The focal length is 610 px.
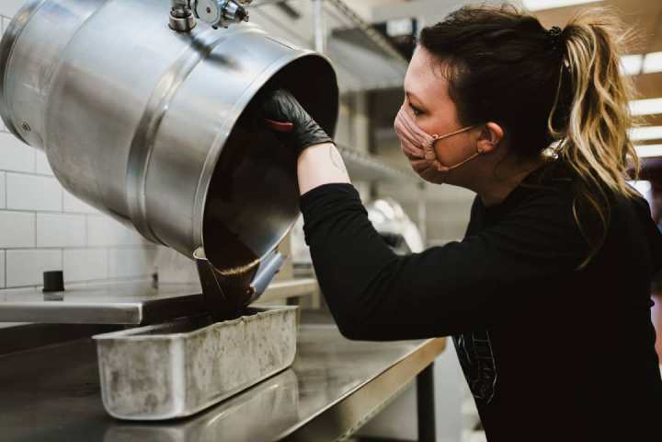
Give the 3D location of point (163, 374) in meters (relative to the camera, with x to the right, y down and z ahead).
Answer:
(-0.23, 0.21, 0.85)

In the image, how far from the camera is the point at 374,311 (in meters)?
0.85

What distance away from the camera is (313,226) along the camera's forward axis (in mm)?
884

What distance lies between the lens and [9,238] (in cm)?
148

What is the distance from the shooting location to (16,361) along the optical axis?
4.36ft

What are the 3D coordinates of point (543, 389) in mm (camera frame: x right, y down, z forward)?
(347, 275, 995)

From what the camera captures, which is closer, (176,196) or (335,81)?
(176,196)

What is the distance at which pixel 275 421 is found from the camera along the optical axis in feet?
2.93

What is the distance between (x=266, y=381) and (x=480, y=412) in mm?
407

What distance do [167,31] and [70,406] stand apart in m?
0.62

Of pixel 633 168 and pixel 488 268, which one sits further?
pixel 633 168

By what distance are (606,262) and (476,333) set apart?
0.31 metres

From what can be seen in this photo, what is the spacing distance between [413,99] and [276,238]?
0.36 meters

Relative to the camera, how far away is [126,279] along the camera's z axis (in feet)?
6.02

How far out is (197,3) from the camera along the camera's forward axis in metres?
0.87

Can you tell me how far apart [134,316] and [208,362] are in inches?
5.3

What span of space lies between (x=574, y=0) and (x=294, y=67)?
2698mm

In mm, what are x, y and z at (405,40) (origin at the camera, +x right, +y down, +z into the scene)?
(411, -987, 3352)

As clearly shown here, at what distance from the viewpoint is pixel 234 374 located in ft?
3.26

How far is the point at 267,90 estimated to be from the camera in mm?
957
